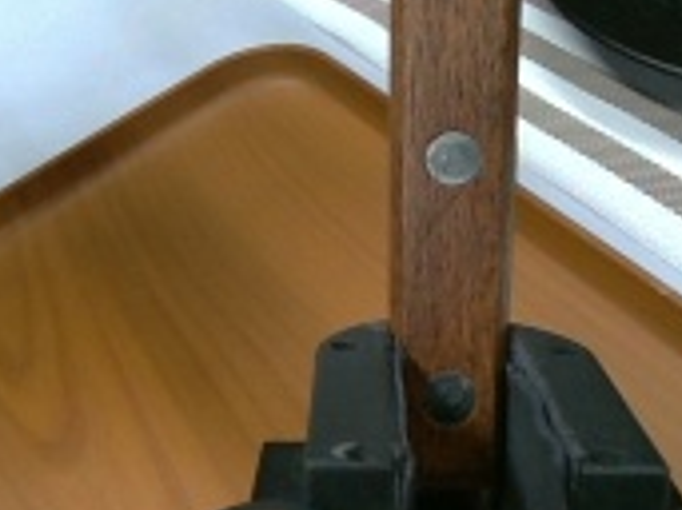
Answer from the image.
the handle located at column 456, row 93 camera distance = 3.4 inches
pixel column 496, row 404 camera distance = 3.5 inches
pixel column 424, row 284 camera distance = 3.4 inches
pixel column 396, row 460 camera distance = 2.8 inches
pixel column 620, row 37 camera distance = 10.4 inches
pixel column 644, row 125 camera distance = 10.6 inches
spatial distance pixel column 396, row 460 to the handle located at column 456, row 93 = 1.4 inches
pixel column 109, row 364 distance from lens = 9.9 inches
